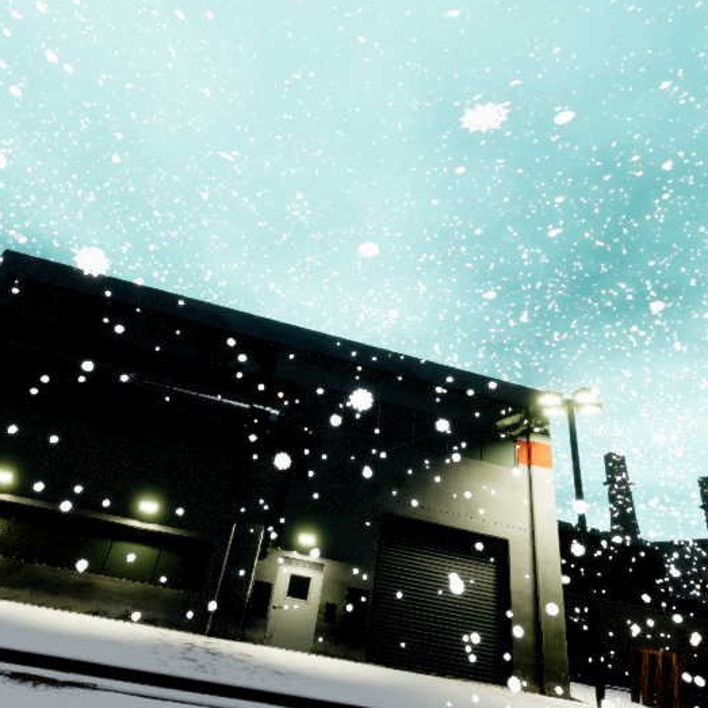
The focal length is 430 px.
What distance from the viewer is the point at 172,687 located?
7.09 meters

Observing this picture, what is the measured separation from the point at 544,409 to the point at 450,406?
4013 millimetres

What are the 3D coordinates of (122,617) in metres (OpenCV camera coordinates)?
(-6.77, 7.75, 12.29)

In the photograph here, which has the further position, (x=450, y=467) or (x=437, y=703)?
(x=450, y=467)

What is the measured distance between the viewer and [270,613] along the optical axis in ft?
44.1

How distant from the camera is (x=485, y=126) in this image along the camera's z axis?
2.83 ft

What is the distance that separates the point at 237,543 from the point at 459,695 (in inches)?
289

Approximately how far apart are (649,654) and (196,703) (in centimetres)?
1783

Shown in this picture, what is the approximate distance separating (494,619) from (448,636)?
6.13 feet

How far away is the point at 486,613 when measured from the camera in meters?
15.5

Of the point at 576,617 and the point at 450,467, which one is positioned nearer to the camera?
the point at 450,467

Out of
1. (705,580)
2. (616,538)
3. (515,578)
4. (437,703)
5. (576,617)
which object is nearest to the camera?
(437,703)

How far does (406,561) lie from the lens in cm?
1553

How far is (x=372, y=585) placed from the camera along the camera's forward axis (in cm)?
1459

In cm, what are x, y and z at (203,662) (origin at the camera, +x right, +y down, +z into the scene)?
(-303, 621, 854)

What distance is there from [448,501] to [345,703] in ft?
31.7

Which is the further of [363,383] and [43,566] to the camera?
[363,383]

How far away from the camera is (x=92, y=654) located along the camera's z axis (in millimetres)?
7405

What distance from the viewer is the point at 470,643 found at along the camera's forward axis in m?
14.9

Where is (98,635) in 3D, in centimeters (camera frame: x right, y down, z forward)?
(-551, 609, 903)

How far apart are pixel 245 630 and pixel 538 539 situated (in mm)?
10906

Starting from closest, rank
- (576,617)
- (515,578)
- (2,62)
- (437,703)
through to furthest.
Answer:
(2,62), (437,703), (515,578), (576,617)

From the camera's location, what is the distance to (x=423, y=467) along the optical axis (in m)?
16.9
